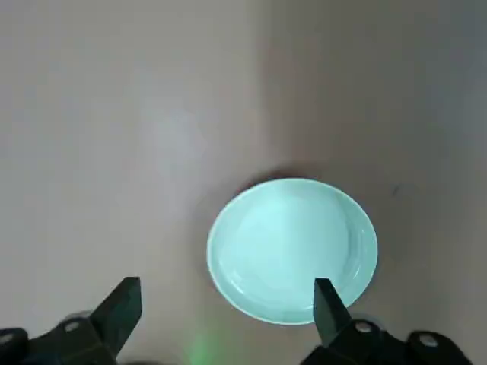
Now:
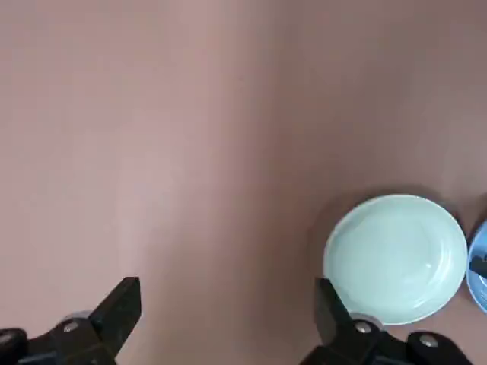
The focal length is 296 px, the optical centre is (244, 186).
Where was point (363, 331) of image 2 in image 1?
on the gripper
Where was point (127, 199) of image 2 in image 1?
[107, 16]
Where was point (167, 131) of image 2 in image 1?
out of view
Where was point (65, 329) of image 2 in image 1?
on the gripper
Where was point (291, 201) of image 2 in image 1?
out of view
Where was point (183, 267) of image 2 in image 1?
[213, 117]
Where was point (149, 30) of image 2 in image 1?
out of view
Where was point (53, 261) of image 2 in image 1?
[27, 145]
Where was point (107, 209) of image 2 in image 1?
[81, 41]
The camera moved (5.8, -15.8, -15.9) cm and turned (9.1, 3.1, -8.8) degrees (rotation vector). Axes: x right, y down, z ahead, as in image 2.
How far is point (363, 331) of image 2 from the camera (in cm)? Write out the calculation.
Match in image 1: it moves with the camera, so can't triangulate
Depth by eye: about 9.3 cm
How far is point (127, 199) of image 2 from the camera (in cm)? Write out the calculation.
Match in image 1: (107, 16)
Lens distortion: small
Corrected for the turn = (107, 16) rotated by (-9.1, -3.1, 8.8) degrees = (122, 52)
Parallax in y = 52 - 199 = -147 px
Pixels from centre = 52 - 186 = -134 px
Depth = (focal length * move down - pixels from centre * move ahead) / parallax = (296 * (-15.8) - (-134) * (-15.9)) / (-147) = (-4676.8 - 2130.6) / (-147) = -6807.4 / (-147) = 46.3 cm
